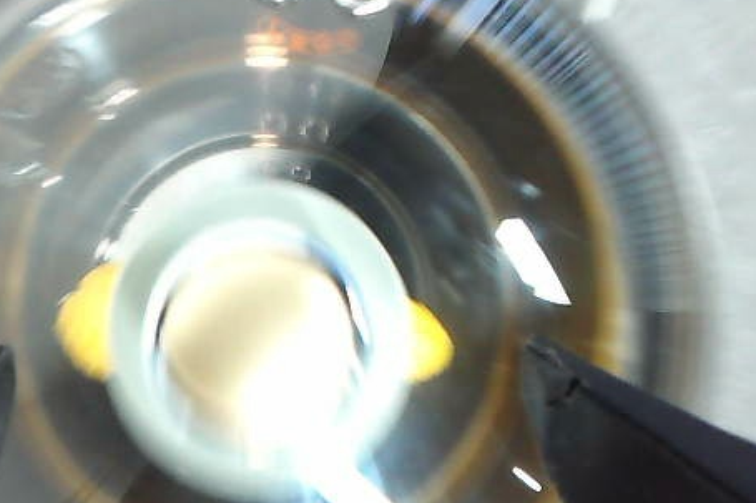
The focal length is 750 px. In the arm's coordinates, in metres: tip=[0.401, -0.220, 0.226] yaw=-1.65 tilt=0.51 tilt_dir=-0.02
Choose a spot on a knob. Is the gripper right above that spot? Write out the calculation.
Knob: pixel (260, 349)
Going straight down, the gripper lands at: (273, 362)
Gap right in the image ≈ -0.002 m
Gap up in the image ≈ 0.003 m
Image right, in the arm's axes = (cos(yaw), sin(yaw)) = (cos(-1.65), sin(-1.65)) = (-0.079, -0.997)
Image up, in the arm's axes = (-sin(yaw), cos(yaw)) = (0.997, -0.079)
Move = gap right × image right + gap up × image up = -0.002 × (-0.079, -0.997) + 0.003 × (0.997, -0.079) = (0.003, 0.002) m
Goal = tip + move = (0.401, -0.220) + (0.003, 0.002) = (0.404, -0.218) m
Length of the move = √(0.003² + 0.002²) = 0.004 m
Lined up (within 0.02 m)? 0.004 < 0.02, so yes
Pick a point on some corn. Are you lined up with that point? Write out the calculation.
Corn: pixel (83, 321)
Going straight down, the gripper lands at: (273, 362)
Gap right in the image ≈ -0.069 m
Gap up in the image ≈ 0.010 m
Image right, in the arm's axes = (cos(yaw), sin(yaw)) = (cos(-1.65), sin(-1.65)) = (-0.079, -0.997)
Image up, in the arm's axes = (-sin(yaw), cos(yaw)) = (0.997, -0.079)
Move = gap right × image right + gap up × image up = -0.069 × (-0.079, -0.997) + 0.010 × (0.997, -0.079) = (0.015, 0.068) m
Goal = tip + move = (0.401, -0.220) + (0.015, 0.068) = (0.416, -0.152) m
Length of the move = √(0.015² + 0.068²) = 0.070 m
Lined up (within 0.02 m)? 0.070 ≥ 0.02, so no
